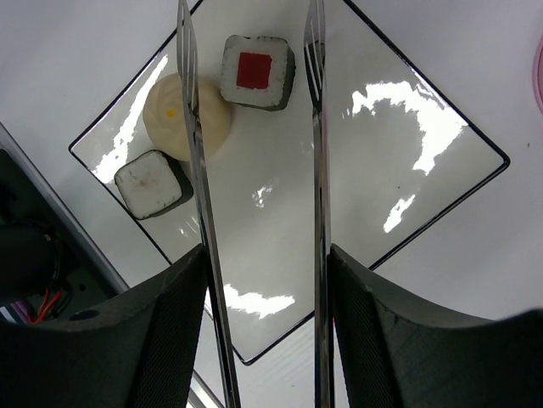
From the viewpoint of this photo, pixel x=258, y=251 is 241 mm away.
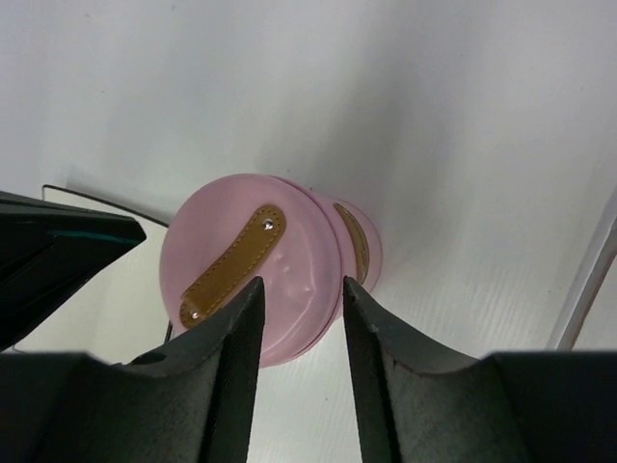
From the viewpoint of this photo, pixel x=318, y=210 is 192 mm away.
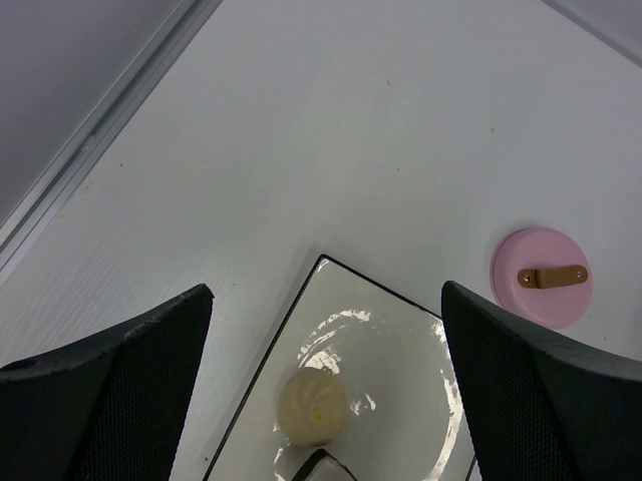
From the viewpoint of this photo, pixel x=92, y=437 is 74 mm away.
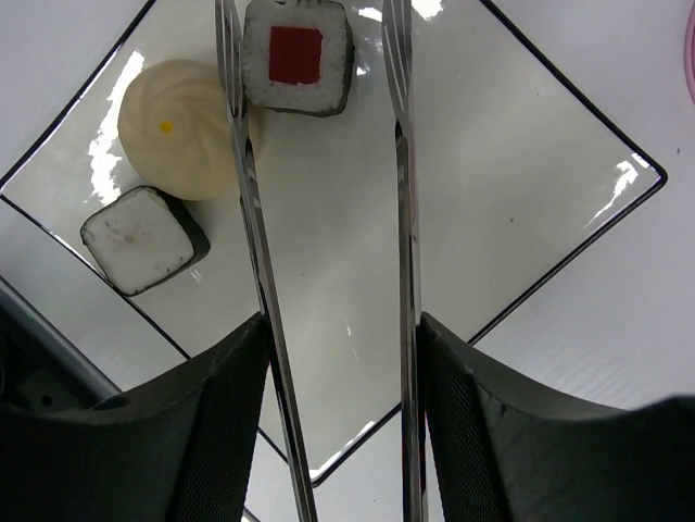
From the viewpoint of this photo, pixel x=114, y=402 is 75 mm away.
